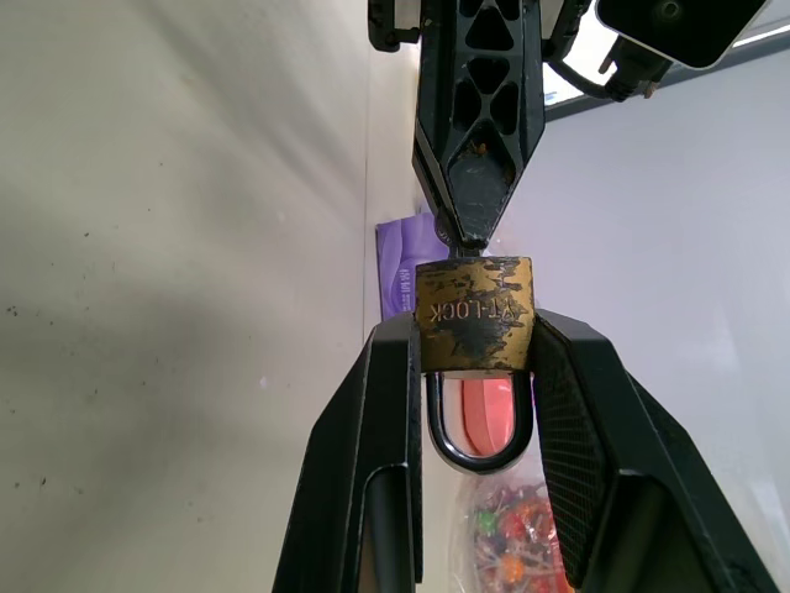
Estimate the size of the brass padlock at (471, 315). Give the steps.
Actual size ≈ 2.4 cm
Edges: (415, 315), (535, 315)
Size in the image = 535 - 415 = 120 px
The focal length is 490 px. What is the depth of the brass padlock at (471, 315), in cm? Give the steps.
Depth = focal length · actual size / size in the image = 490 · 2.4 / 120 = 9.8 cm
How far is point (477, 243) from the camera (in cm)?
10.5
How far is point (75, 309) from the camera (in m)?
0.13
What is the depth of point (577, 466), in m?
0.07
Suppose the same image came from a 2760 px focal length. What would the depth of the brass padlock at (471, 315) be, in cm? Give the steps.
Depth = focal length · actual size / size in the image = 2760 · 2.4 / 120 = 55.2 cm
